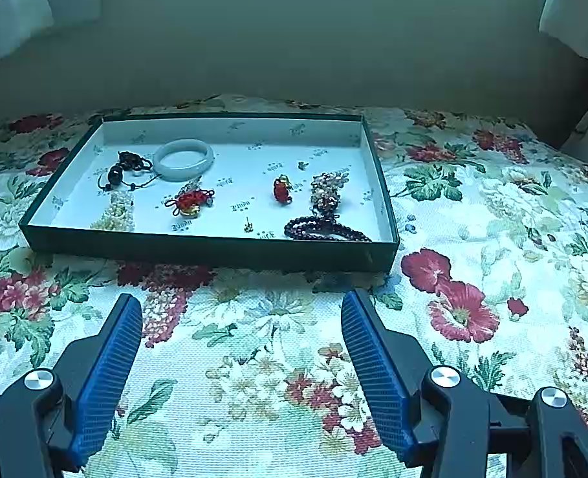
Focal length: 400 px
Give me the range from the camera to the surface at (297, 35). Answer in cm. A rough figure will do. 56 cm
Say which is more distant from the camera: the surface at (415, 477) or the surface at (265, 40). The surface at (265, 40)
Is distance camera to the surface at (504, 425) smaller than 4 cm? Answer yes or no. No
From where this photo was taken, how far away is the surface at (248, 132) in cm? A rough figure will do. 46 cm
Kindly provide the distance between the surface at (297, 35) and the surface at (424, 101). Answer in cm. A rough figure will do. 25 cm
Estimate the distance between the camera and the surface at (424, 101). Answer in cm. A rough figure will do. 65 cm
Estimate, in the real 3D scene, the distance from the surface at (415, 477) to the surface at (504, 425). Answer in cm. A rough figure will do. 17 cm
